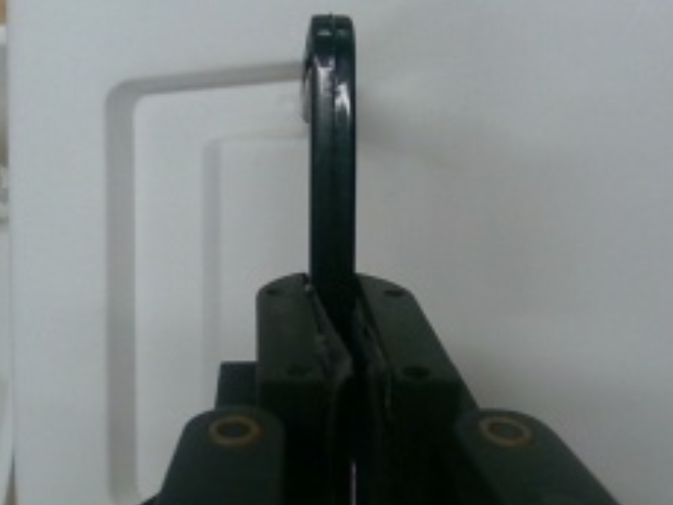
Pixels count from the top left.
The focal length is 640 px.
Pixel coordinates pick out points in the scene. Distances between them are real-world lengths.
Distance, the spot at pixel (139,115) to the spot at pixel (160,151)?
1.2 cm.
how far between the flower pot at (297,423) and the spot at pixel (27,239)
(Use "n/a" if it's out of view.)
n/a
